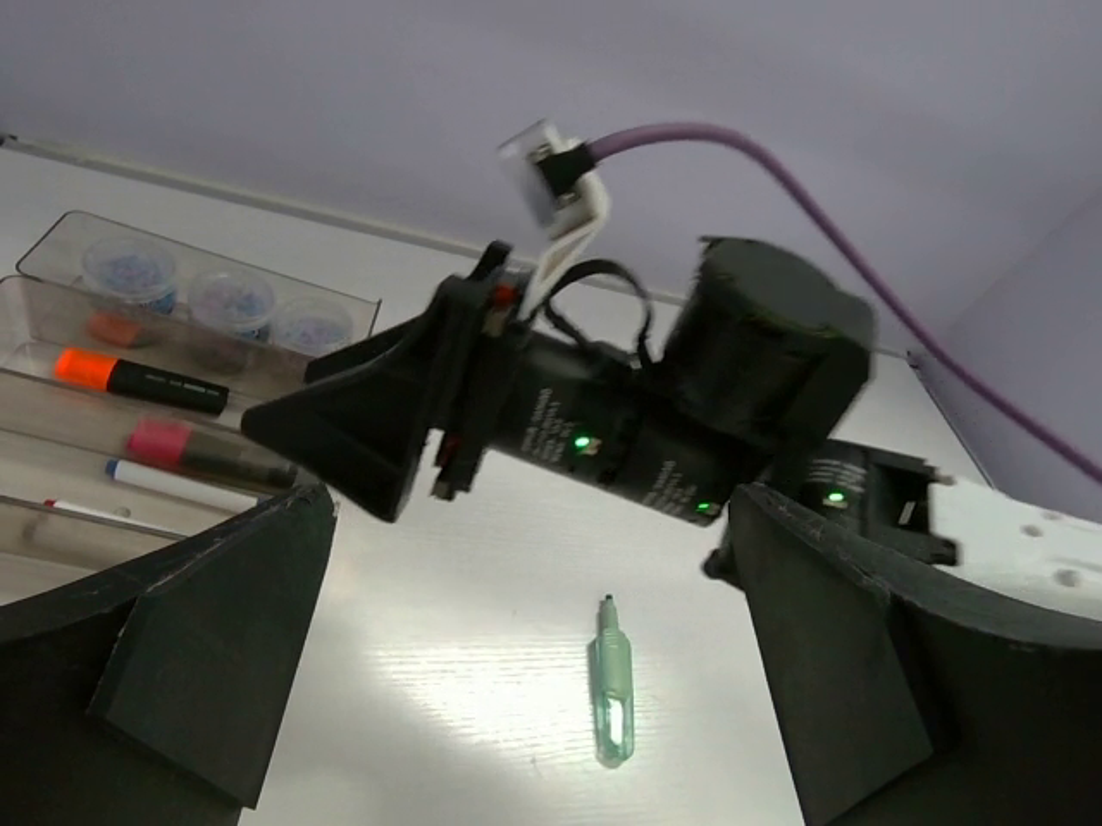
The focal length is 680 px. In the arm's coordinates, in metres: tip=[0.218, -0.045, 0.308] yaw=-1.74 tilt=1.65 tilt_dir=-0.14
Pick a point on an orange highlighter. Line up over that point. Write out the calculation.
Orange highlighter: at (97, 370)
Going straight down, the gripper lands at: (331, 823)
Error right in the image ≈ -0.211 m
Error up in the image ≈ 0.241 m
Image right, in the arm's axes = (cos(yaw), sin(yaw)) = (cos(-1.74), sin(-1.74)) = (-0.168, -0.986)
Image up, in the arm's axes = (-sin(yaw), cos(yaw)) = (0.986, -0.168)
Move = error right * image right + error up * image up = -0.211 * (-0.168, -0.986) + 0.241 * (0.986, -0.168) = (0.273, 0.168) m
Target = tip + move = (0.218, -0.045) + (0.273, 0.168) = (0.491, 0.123) m
Length of the move = sqrt(0.273^2 + 0.168^2) = 0.321 m
Lined up before the move (within 0.02 m)? 0.321 >= 0.02, so no
